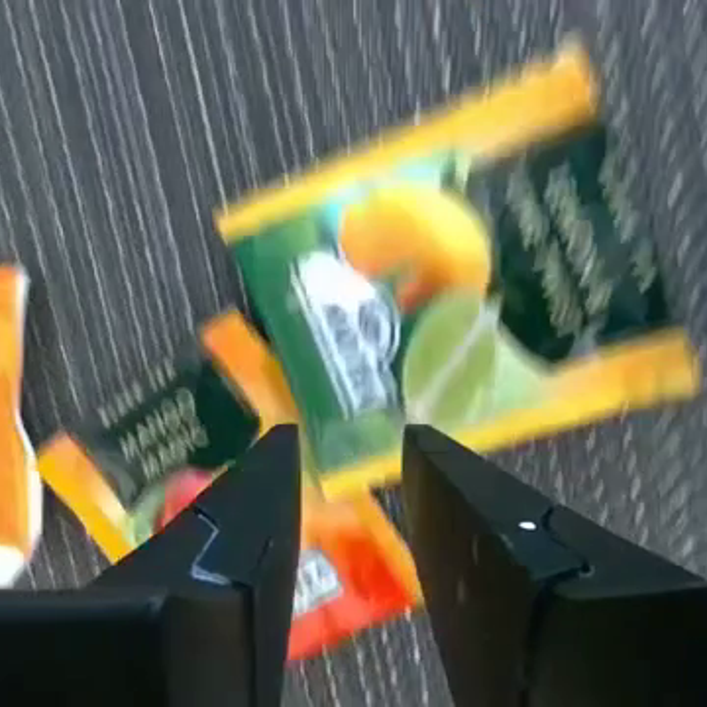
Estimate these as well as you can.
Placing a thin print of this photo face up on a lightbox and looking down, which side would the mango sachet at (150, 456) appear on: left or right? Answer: Left
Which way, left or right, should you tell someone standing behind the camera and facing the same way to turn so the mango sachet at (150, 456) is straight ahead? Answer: Left
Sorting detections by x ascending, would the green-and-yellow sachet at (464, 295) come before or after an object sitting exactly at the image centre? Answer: After
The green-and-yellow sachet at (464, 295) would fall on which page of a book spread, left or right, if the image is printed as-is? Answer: Right
